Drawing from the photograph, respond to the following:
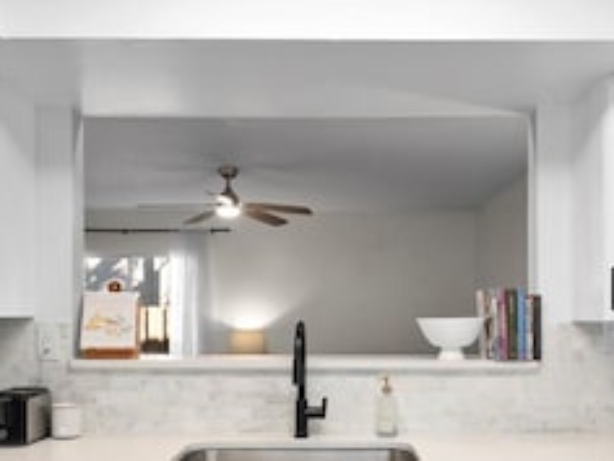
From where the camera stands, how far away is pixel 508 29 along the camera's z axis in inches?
88.1

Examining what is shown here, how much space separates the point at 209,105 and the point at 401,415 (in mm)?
1203

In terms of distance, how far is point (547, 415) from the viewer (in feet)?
9.10

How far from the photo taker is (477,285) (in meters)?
5.78

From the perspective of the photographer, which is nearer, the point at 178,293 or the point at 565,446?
the point at 565,446

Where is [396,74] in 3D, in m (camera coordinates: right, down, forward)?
(0.26, -0.44, 2.52)

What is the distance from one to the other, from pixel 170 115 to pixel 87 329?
30.9 inches

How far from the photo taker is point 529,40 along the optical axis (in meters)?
2.24

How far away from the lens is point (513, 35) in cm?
224

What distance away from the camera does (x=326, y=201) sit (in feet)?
19.5

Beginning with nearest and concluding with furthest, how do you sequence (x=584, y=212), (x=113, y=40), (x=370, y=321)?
(x=113, y=40), (x=584, y=212), (x=370, y=321)

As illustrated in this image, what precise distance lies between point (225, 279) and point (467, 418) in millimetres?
3806

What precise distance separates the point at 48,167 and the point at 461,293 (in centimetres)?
384

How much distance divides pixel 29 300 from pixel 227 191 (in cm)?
190

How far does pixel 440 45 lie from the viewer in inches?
89.3

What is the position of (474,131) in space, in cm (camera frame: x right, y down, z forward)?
(72, -41, 371)

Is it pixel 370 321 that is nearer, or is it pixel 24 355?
pixel 24 355

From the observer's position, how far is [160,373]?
2.88 m

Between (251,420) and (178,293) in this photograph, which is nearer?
(251,420)

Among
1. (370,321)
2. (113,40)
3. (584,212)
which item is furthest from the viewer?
(370,321)

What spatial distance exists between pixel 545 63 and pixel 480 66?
0.18m

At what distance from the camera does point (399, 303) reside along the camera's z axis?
6225 millimetres

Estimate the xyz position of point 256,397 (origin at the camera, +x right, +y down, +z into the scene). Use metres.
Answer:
(-0.17, 0.57, 2.86)
